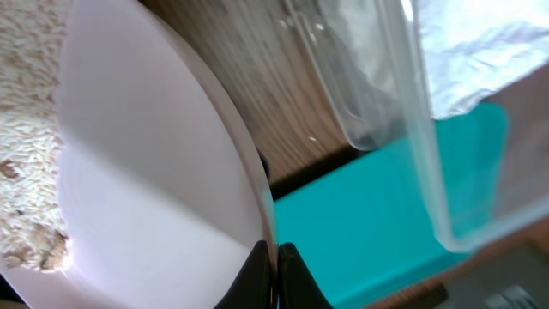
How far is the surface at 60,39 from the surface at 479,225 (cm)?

It comes to 22.0 centimetres.

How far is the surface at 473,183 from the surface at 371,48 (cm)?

It comes to 25.6 centimetres.

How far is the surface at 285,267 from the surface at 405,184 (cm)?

It comes to 23.8 centimetres.

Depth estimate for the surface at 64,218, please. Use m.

It's about 0.137 metres away.

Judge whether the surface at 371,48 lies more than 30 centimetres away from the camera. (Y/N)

N

